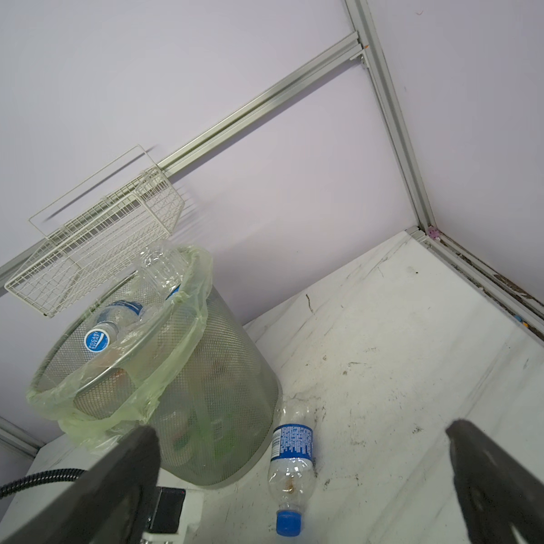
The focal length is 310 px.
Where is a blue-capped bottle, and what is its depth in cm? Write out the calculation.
Location: (291, 465)
Edge pixels: (269, 466), (314, 469)
Apparent span = sqrt((314 - 269)^2 + (469 - 466)^2) = 45 px
Actual span ≈ 6.0 cm
Distance = focal length * actual span / apparent span = 310 * 6.0 / 45 = 41.3 cm
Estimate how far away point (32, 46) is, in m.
0.490
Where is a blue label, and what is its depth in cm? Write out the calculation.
Location: (291, 437)
Edge pixels: (272, 441), (312, 442)
Apparent span = sqrt((312 - 272)^2 + (442 - 441)^2) = 40 px
Actual span ≈ 5.6 cm
Distance = focal length * actual span / apparent span = 310 * 5.6 / 40 = 43.4 cm
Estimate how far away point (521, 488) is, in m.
0.065
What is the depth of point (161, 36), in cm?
51.4
